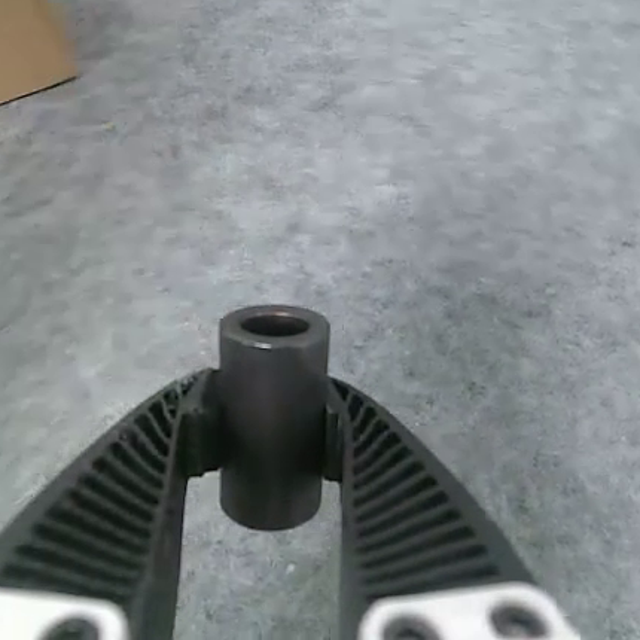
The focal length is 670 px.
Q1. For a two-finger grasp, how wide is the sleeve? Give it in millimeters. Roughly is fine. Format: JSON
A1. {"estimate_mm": 18}

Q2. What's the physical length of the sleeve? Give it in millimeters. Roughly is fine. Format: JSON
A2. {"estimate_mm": 42}

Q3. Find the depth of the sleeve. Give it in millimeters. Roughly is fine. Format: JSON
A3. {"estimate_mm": 116}

